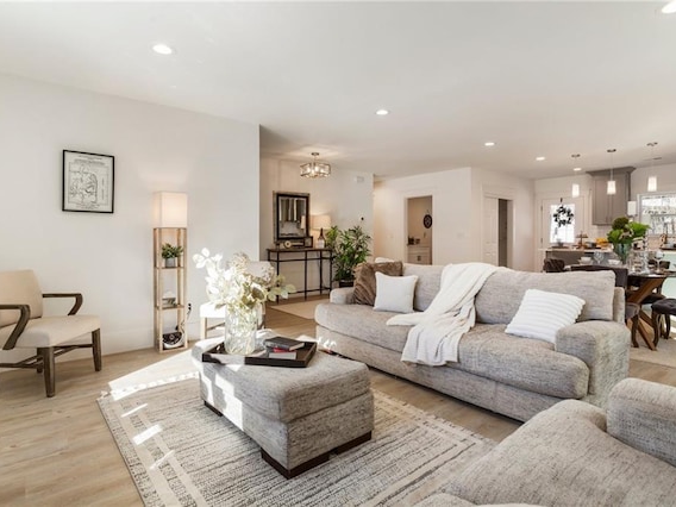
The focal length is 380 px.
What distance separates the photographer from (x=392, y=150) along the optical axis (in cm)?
616

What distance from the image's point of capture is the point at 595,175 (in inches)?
312

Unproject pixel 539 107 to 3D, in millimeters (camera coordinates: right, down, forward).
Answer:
(2201, -1590, 4140)

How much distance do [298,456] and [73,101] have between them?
3767 mm

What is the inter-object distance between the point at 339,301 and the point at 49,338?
238 cm

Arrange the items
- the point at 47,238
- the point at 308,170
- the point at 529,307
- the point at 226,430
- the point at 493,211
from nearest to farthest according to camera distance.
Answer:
the point at 226,430 → the point at 529,307 → the point at 47,238 → the point at 308,170 → the point at 493,211

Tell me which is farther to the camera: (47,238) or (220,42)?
(47,238)

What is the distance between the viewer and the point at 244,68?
3160 mm

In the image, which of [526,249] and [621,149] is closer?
[621,149]

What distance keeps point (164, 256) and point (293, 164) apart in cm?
364

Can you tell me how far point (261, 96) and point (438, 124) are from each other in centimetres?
224

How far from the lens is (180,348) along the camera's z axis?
3955mm

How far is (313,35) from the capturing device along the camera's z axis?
104 inches

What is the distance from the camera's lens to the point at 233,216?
4578mm

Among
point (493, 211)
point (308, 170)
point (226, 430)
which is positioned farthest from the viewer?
point (493, 211)

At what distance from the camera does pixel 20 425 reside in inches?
92.7

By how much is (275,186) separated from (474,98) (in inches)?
153

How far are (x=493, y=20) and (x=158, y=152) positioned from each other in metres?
3.34

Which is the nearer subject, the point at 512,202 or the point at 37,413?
the point at 37,413

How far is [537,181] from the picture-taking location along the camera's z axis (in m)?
9.14

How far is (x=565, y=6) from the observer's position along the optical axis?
91.4 inches

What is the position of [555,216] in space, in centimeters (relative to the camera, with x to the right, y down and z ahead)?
(509, -88, 889)

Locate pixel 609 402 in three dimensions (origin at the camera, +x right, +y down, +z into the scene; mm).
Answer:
(976, 536, 1362)
